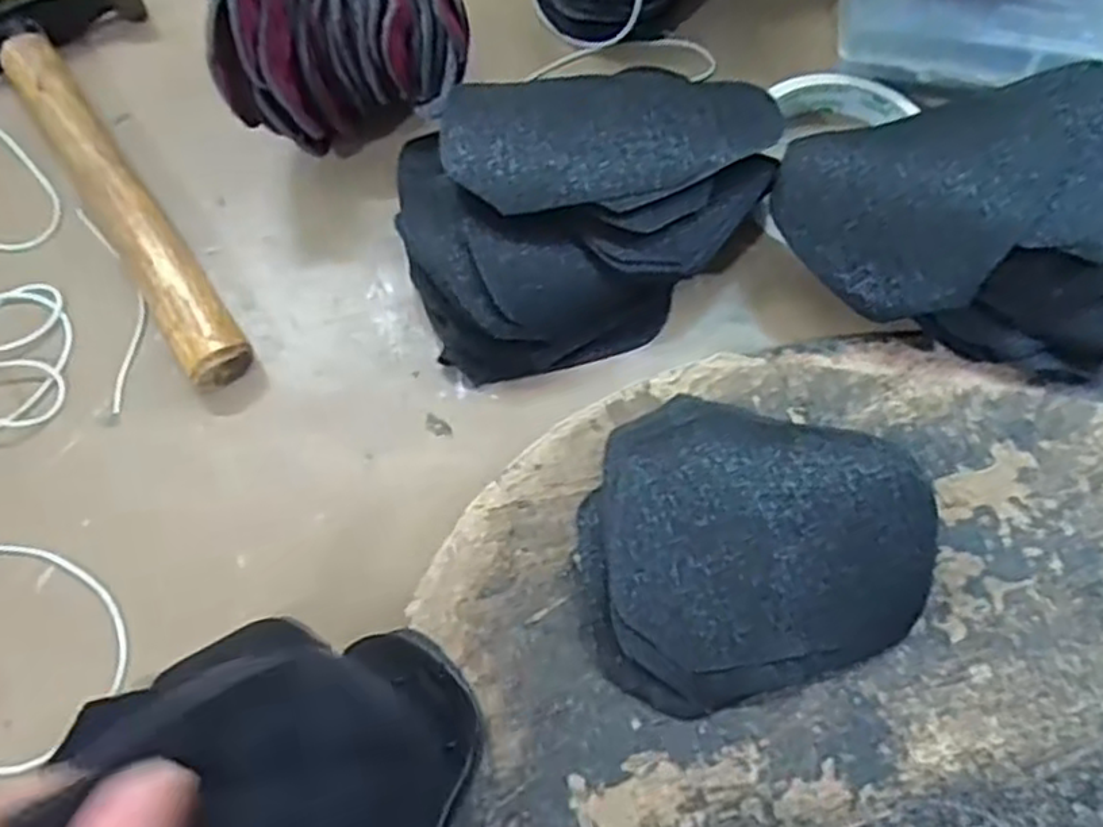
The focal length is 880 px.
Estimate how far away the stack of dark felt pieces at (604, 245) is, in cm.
35.1
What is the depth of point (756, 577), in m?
0.289
